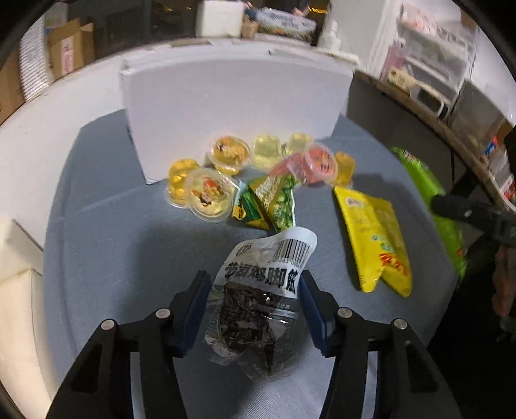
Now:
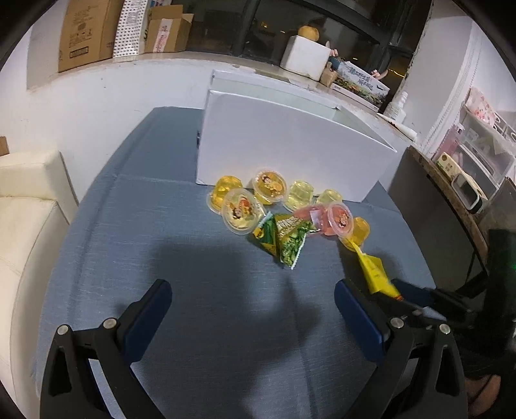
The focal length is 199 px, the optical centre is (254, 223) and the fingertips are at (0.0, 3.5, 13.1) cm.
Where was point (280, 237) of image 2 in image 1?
[267, 208]
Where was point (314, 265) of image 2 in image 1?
[314, 221]
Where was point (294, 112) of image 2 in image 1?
[226, 66]
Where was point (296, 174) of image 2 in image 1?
[253, 130]
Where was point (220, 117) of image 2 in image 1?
[145, 100]
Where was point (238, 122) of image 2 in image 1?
[164, 99]
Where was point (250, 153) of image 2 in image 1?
[193, 127]
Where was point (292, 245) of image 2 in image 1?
[283, 211]
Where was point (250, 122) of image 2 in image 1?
[179, 94]
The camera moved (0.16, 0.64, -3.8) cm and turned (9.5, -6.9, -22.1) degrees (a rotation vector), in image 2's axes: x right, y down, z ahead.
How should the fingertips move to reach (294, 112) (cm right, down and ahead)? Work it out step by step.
Same point in image 1: (226, 66)
Lens distortion: too large to triangulate
Depth ≈ 18.1 cm
Right of the camera ≈ 4.1 cm
Down from the camera ≈ -11.6 cm
From the fingertips = (right, down, depth) − fingertips = (4.1, -11.6, 18.1) − (0.0, 3.5, 13.1) = (4.1, -15.1, 5.0) cm
Between the fingers? no
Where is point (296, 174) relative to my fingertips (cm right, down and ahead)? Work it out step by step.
Same point in image 1: (253, 130)
Lens distortion: small
Corrected for the turn = (253, 130) rotated by (-9.5, 6.9, 22.1) degrees = (303, 176)
Shift in x = 303 − 296 = 7 px, too small to triangulate
Depth ≈ 25.2 cm
Right of the camera ≈ 5.5 cm
Down from the camera ≈ -6.5 cm
From the fingertips = (right, down, depth) − fingertips = (5.5, -6.5, 25.2) − (0.0, 3.5, 13.1) = (5.5, -10.0, 12.1) cm
Between the fingers? no
